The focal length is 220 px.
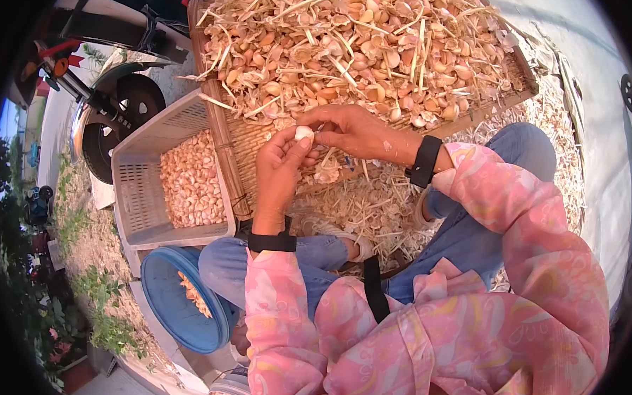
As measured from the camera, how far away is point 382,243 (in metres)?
0.619

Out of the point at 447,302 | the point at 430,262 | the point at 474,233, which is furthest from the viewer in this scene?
the point at 430,262

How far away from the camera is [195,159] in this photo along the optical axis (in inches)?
25.81

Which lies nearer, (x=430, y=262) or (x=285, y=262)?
(x=285, y=262)

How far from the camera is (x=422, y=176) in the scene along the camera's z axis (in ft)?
0.747

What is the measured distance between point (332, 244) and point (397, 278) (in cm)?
21.7

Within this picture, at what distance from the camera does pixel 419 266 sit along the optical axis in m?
0.324

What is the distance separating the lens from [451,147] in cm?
21.6

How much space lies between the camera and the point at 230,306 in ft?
1.451

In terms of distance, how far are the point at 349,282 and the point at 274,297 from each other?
6.43 inches

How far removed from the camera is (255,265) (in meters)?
0.263

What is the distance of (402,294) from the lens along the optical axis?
30.5 cm

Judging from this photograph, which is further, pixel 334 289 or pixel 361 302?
pixel 334 289

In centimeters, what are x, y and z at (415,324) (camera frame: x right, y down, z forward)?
(11.3, 14.6, 19.9)

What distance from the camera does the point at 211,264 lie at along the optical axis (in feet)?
1.221

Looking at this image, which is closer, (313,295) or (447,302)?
(447,302)

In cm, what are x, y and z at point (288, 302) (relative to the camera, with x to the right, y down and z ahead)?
(-3.9, 14.7, 27.9)

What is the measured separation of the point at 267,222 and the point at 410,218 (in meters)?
0.470

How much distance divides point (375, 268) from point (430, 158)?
24.8 centimetres

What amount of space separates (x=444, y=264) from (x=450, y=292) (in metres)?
0.048

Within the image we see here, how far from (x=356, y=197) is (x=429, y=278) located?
0.361 m

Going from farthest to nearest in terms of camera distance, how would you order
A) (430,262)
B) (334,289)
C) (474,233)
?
(334,289) > (430,262) > (474,233)

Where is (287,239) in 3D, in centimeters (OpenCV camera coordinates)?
(-3.8, 5.6, 28.3)
